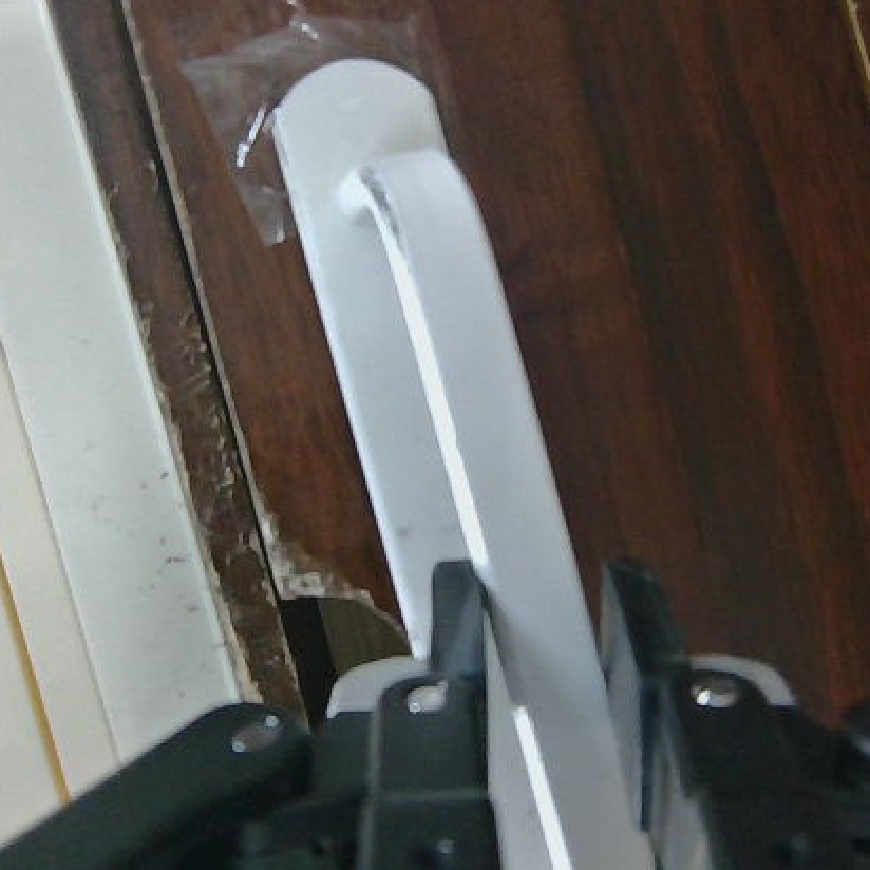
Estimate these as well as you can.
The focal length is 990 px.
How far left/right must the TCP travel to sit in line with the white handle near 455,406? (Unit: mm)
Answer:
14 mm left.
